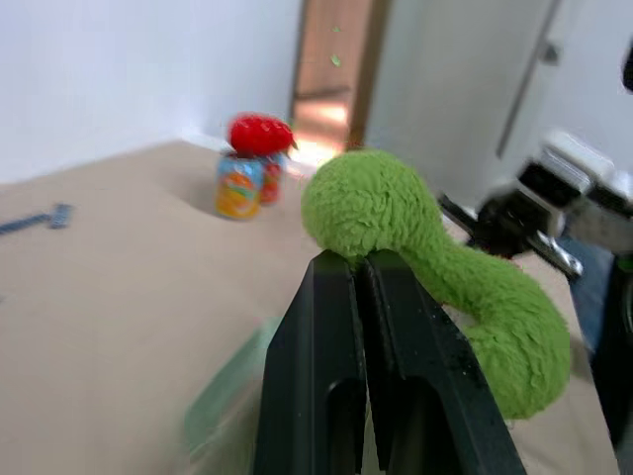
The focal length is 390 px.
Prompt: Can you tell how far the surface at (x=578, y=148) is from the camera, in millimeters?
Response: It's about 254 millimeters away.

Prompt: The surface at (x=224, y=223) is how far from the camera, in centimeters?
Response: It's roughly 51.8 centimeters from the lens.

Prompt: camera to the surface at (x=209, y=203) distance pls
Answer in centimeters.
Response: The surface at (x=209, y=203) sits about 56.0 centimeters away.

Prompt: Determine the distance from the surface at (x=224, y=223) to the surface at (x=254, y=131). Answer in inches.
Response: ~5.1 inches

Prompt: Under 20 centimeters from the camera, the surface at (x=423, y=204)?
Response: yes

